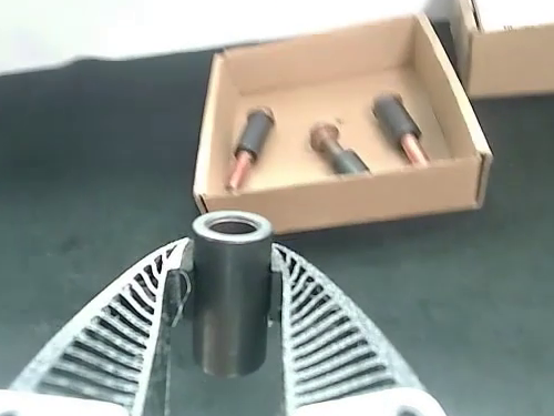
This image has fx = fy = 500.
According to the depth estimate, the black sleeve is 4.8 inches from the camera.
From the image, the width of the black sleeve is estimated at 0.7 inches.
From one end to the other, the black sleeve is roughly 1.7 inches.
